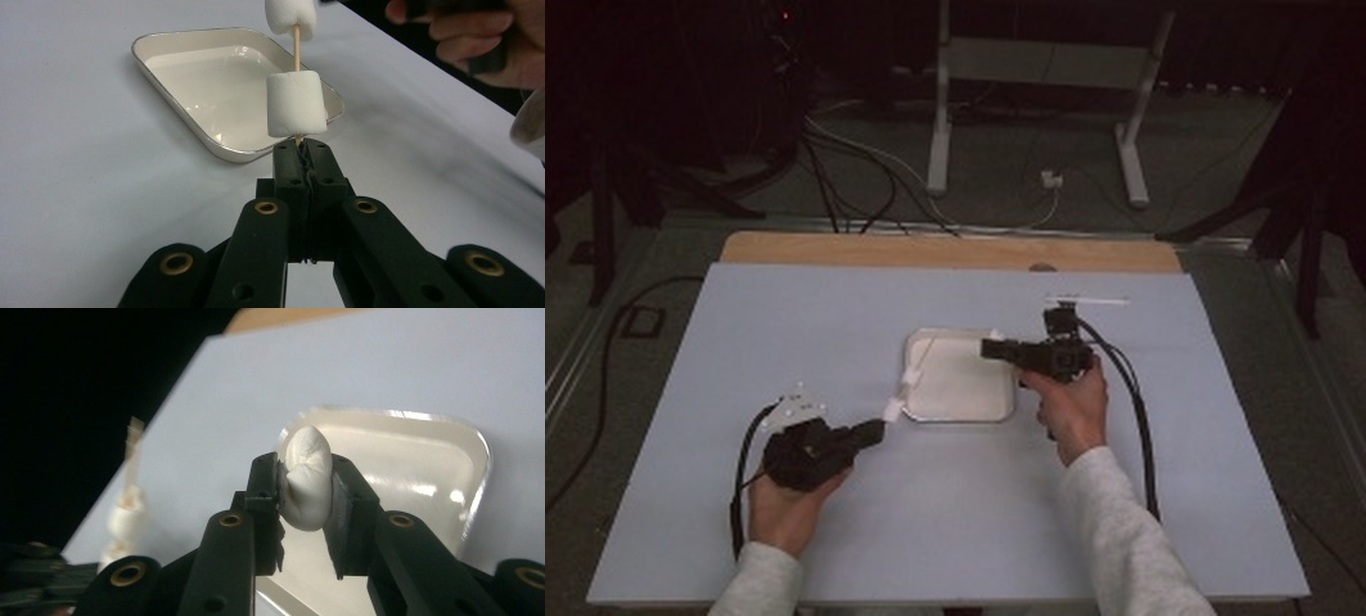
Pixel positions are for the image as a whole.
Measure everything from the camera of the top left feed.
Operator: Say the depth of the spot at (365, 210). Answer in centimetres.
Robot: approx. 7.0cm
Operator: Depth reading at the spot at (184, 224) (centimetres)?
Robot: approx. 15.7cm
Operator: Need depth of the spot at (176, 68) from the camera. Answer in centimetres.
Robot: approx. 24.7cm
